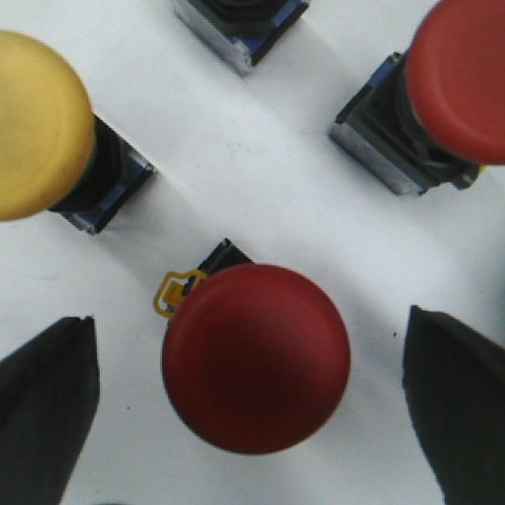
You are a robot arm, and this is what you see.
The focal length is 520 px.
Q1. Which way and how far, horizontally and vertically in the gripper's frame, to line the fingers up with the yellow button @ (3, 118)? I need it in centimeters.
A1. Left 4.8 cm, then up 5.6 cm

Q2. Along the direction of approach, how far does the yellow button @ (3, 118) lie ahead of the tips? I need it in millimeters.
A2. 7 mm

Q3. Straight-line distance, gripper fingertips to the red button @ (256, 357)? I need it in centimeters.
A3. 1.5 cm

